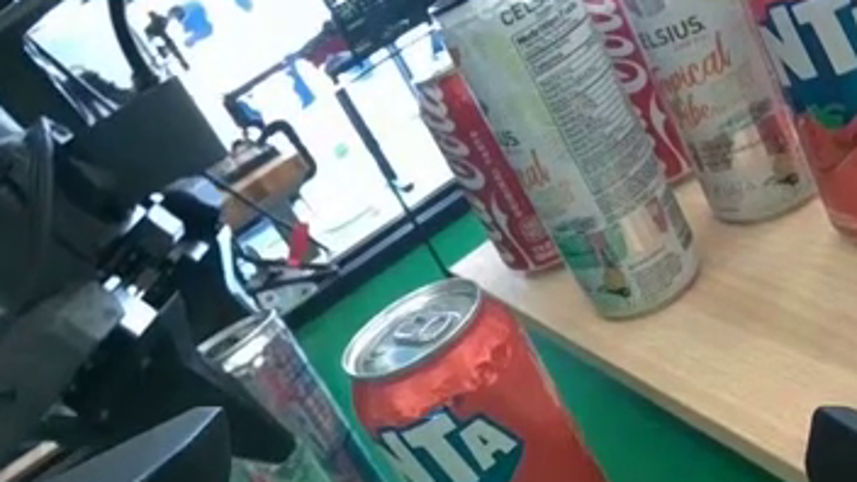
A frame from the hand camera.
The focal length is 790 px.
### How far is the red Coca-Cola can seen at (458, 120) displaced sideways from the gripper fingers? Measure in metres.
Left: 0.012 metres

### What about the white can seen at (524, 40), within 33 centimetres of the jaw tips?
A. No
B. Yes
B

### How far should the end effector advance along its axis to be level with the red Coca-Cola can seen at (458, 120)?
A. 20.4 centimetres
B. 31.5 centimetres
B

